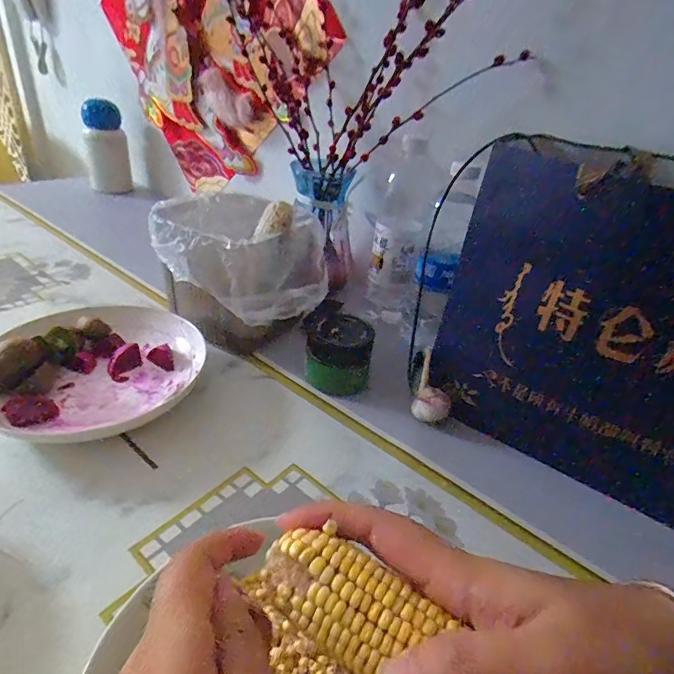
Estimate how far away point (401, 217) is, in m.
0.561
